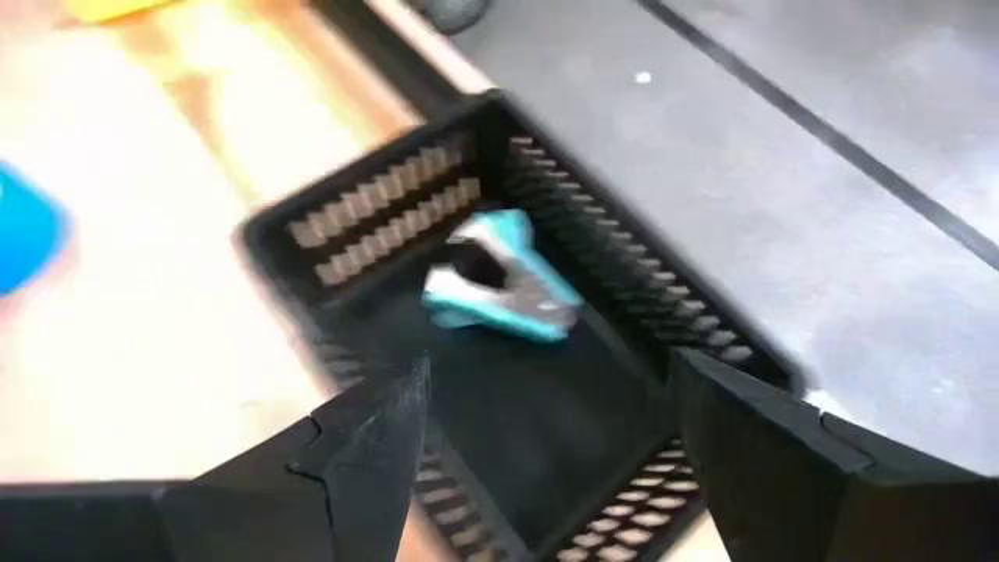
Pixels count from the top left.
Sighting down the gripper, is the light-blue stapler remover at (497, 295) within 10 mm of that line?
1. No
2. Yes

1

How far should the end effector advance along its axis to be level with the light-blue stapler remover at (497, 295)?
1. 236 mm
2. 399 mm
3. 83 mm
4. 140 mm

3

